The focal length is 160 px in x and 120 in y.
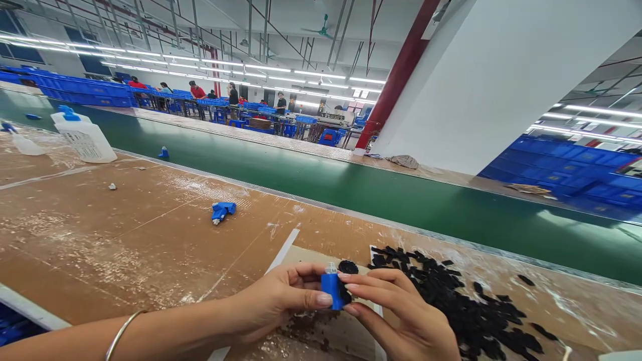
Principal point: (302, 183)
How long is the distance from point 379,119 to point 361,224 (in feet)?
6.205

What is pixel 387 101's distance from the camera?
172.2 centimetres

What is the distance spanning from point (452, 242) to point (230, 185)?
0.672m

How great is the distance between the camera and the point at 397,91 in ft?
5.545

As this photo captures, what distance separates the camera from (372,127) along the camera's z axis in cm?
182.1

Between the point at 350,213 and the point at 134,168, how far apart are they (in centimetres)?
71.9

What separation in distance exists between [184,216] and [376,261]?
1.427 feet

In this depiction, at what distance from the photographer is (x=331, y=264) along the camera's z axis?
188 mm

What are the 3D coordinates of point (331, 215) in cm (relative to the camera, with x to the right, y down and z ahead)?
(7.9, 11.6, 44.3)

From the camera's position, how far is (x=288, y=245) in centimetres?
32.9

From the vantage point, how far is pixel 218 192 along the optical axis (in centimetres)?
47.0

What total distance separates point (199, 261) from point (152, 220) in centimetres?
17.8

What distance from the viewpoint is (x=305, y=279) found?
0.685 feet

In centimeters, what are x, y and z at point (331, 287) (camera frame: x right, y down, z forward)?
(3.0, 14.5, 16.9)

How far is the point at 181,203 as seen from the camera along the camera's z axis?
0.400 metres

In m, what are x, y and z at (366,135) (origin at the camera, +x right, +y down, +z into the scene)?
(0.733, -0.734, 1.855)

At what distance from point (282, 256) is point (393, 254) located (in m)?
0.234

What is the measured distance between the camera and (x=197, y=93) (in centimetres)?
517.0
